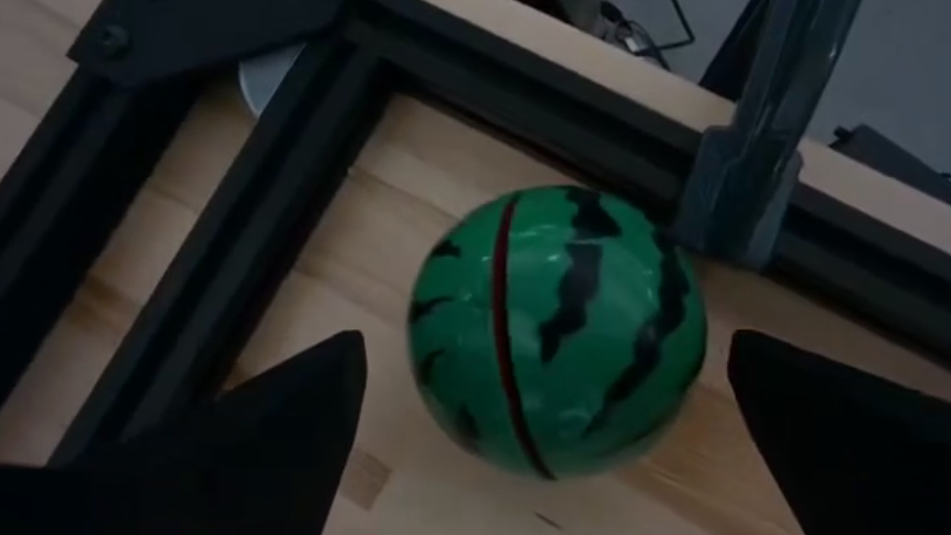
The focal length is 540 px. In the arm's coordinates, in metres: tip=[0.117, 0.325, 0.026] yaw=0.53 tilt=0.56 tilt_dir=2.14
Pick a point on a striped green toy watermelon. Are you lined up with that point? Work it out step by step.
Striped green toy watermelon: at (552, 333)
Going straight down, the gripper lands at: (552, 361)
Gap right in the image: about -0.001 m
Gap up in the image: about 0.005 m
Image right, in the arm's axes = (cos(yaw), sin(yaw)) = (cos(0.53), sin(0.53)) = (0.863, 0.506)
Image up, in the arm's axes = (-sin(yaw), cos(yaw)) = (-0.506, 0.863)
Move = gap right * image right + gap up * image up = -0.001 * (0.863, 0.506) + 0.005 * (-0.506, 0.863) = (-0.003, 0.004) m
New position = tip + move = (0.117, 0.325) + (-0.003, 0.004) = (0.114, 0.329) m
Length of the move = sqrt((-0.003)^2 + 0.004^2) = 0.005 m
Lined up (within 0.02 m)? 0.005 < 0.02, so yes
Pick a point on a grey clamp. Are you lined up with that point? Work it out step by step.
Grey clamp: at (748, 163)
Going straight down, the gripper lands at: (552, 361)
Gap right in the image: about 0.046 m
Gap up in the image: about 0.045 m
Image right, in the arm's axes = (cos(yaw), sin(yaw)) = (cos(0.53), sin(0.53)) = (0.863, 0.506)
Image up, in the arm's axes = (-sin(yaw), cos(yaw)) = (-0.506, 0.863)
Move = gap right * image right + gap up * image up = 0.046 * (0.863, 0.506) + 0.045 * (-0.506, 0.863) = (0.017, 0.062) m
New position = tip + move = (0.117, 0.325) + (0.017, 0.062) = (0.134, 0.387) m
Length of the move = sqrt(0.017^2 + 0.062^2) = 0.064 m
Lined up (within 0.02 m)? 0.064 >= 0.02, so no
